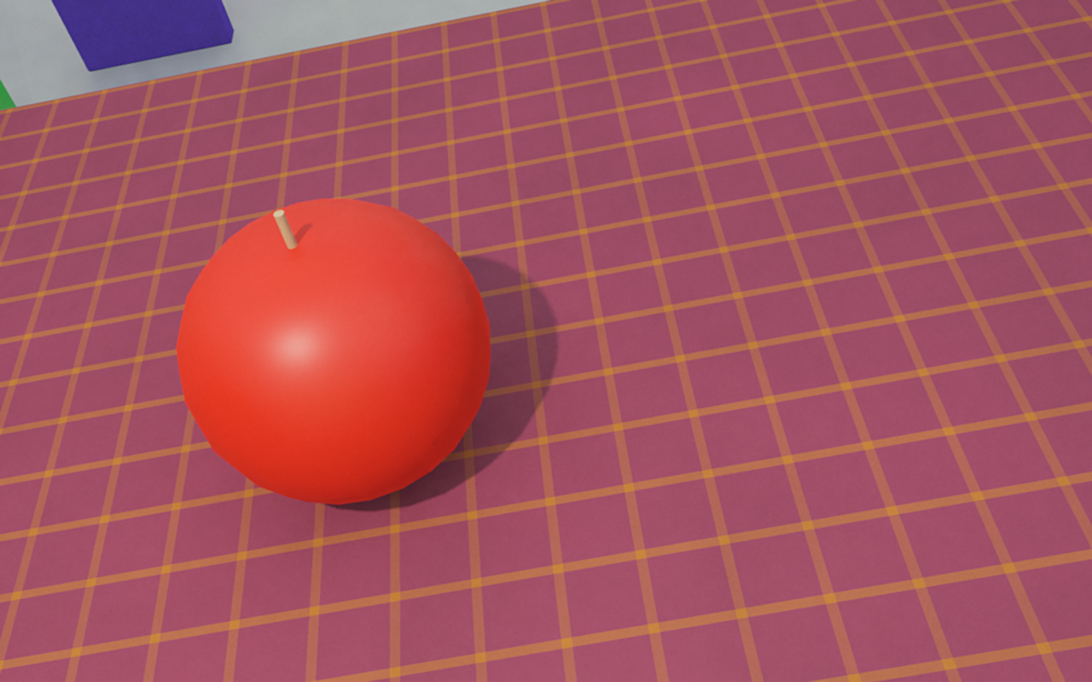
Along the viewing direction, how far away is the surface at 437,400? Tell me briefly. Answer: Maybe 11in.
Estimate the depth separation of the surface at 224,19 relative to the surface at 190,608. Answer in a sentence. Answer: The surface at 224,19 is 73in farther back.
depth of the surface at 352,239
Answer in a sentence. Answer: The depth is 11in.
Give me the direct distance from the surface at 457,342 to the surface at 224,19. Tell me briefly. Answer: Approximately 81in.
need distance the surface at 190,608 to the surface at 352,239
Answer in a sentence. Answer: I get 4in.
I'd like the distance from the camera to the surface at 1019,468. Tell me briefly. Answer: Roughly 12in from the viewpoint.
